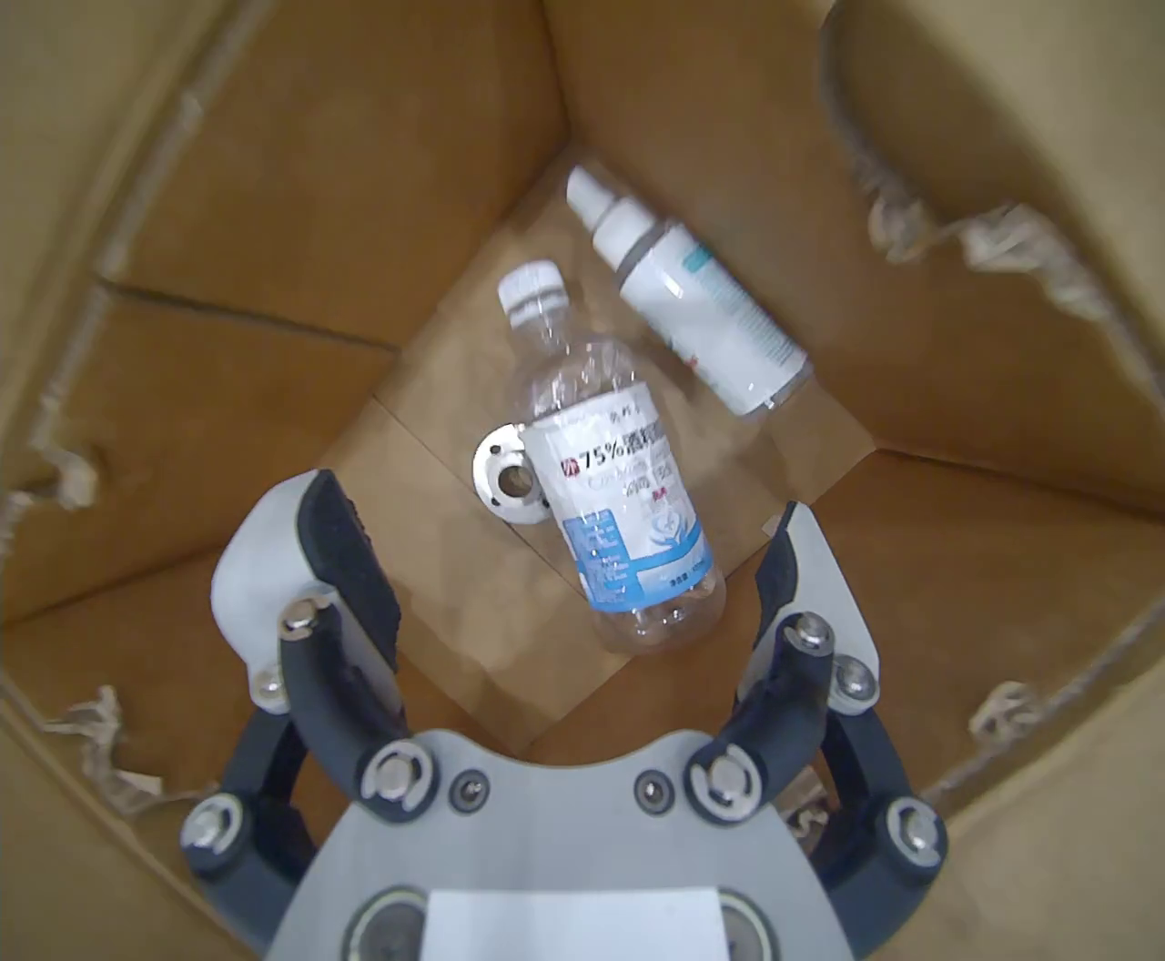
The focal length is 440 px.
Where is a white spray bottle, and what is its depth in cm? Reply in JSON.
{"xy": [700, 309], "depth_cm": 18.5}
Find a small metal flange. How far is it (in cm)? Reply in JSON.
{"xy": [502, 473], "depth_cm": 24.5}
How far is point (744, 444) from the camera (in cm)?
22.8
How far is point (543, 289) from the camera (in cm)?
20.5
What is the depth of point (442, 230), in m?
0.191
